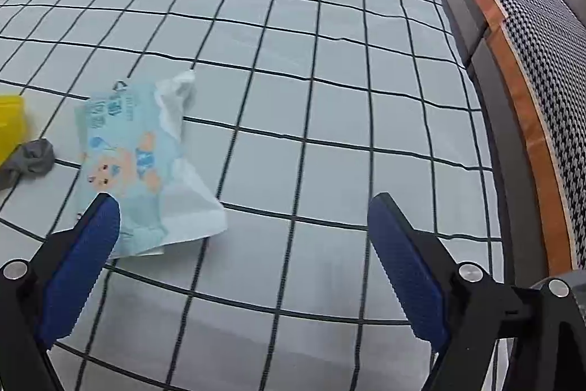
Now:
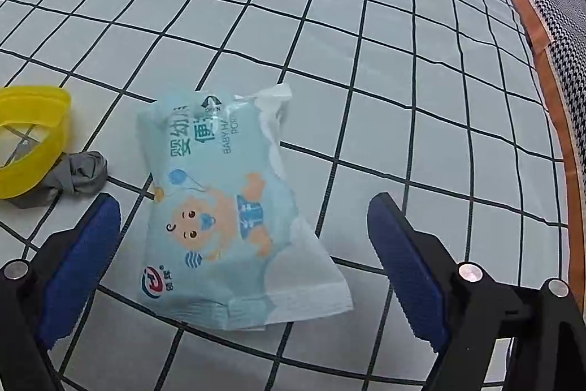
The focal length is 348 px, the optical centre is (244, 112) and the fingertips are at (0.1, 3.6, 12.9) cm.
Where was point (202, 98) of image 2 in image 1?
[113, 84]
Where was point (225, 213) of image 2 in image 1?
[127, 163]
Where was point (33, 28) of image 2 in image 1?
out of view
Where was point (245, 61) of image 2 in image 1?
[162, 59]
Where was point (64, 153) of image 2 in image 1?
[21, 143]
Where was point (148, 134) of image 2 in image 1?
[81, 120]
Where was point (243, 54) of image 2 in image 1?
[161, 53]
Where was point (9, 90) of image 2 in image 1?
out of view
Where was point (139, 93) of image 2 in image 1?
[78, 94]
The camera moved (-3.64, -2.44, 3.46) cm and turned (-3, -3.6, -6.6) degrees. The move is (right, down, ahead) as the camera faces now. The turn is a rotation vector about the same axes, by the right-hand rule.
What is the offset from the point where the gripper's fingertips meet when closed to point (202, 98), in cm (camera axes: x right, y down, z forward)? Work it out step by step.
Same point in image 1: (113, 84)
Lens distortion: too large to triangulate
Depth by eye ≈ 13.6 cm
Right of the camera = (x - centre x) · depth / focal length = (202 - 244) · 13.6 / 348 = -1.6 cm
Down from the camera = (y - centre y) · depth / focal length = (98 - 112) · 13.6 / 348 = -0.5 cm
From the fingertips = (right, down, depth) - fingertips = (-1.6, -0.5, 13.6) - (0.1, 3.6, 12.9) = (-1.7, -4.1, 0.7) cm
If I closed now, would that point be between the fingertips? no
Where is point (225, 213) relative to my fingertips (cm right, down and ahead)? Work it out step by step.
Same point in image 1: (127, 163)
Lens distortion: small
With the camera's turn undone = (127, 163) rotated by (3, 3.6, 6.6) degrees = (147, 132)
Parallax in y = 132 - 213 = -81 px
Pixels from centre = 132 - 112 = 20 px
Depth = (focal length · move down - pixels from centre · move ahead) / parallax = (348 · (-2.44) - 20 · 3.46) / (-81) = (-849.12 - 69.2) / (-81) = -918.32 / (-81) = 11.3 cm
Right of the camera = (x - centre x) · depth / focal length = (225 - 244) · 11.3 / 348 = -0.6 cm
Down from the camera = (y - centre y) · depth / focal length = (213 - 112) · 11.3 / 348 = 3.3 cm
From the fingertips = (right, down, depth) - fingertips = (-0.6, 3.3, 11.3) - (0.1, 3.6, 12.9) = (-0.7, -0.3, -1.6) cm
If I closed now, would that point be between the fingertips? yes
